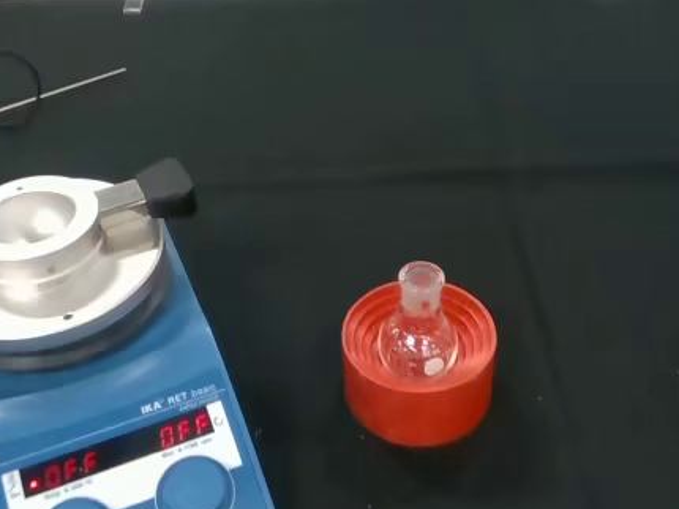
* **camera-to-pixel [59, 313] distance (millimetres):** 561
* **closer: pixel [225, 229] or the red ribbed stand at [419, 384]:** red ribbed stand at [419, 384]
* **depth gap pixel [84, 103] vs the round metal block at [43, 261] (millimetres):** 326
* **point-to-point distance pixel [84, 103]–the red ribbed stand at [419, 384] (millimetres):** 469
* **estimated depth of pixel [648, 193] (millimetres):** 755
